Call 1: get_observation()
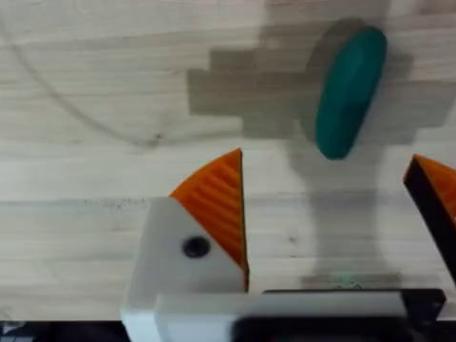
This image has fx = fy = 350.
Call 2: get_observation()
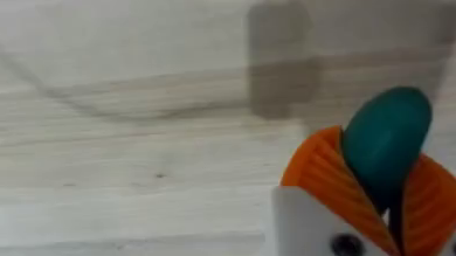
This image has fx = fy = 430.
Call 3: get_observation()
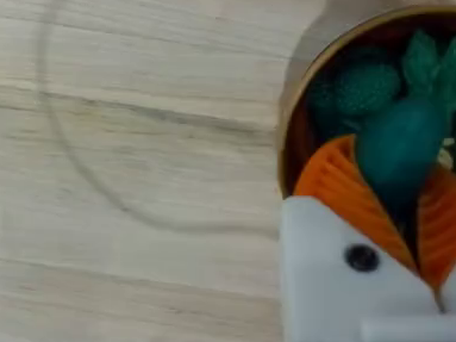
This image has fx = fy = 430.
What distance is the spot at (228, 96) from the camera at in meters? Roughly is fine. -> 0.30
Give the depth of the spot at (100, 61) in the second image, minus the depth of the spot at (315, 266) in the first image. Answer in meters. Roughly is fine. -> -0.06
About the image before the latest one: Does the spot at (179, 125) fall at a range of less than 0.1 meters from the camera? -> nope
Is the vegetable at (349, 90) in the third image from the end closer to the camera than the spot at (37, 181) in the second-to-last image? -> yep
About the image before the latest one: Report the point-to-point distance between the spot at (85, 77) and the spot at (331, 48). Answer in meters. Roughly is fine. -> 0.14
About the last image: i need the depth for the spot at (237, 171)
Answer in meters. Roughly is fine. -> 0.31
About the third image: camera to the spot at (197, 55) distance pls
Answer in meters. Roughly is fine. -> 0.30
